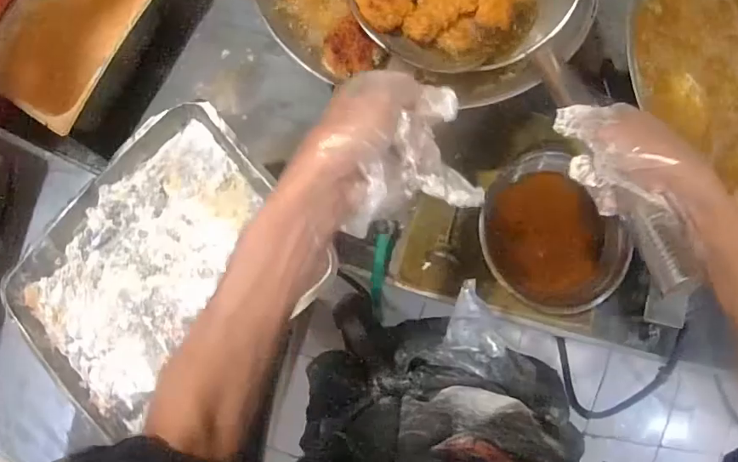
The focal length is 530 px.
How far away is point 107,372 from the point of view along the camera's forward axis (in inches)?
23.26

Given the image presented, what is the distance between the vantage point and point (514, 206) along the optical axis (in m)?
0.80

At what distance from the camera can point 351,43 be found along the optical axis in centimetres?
61.2

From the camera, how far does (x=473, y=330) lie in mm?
545

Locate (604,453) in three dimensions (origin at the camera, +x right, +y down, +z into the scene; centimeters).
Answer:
(74.3, 75.0, 148.7)

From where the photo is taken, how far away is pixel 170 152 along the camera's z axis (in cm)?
61.5

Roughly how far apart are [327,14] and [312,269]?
40.6 cm

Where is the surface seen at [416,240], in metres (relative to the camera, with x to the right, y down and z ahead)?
(0.087, 0.017, 0.961)

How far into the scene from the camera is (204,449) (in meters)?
0.31

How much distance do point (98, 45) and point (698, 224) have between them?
0.90 m

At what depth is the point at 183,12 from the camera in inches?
34.30

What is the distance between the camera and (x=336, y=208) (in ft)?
1.10

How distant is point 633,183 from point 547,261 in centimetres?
46.0

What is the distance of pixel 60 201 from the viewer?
1.908 ft

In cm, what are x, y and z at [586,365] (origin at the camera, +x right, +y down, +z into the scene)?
(64.5, 42.0, 145.6)
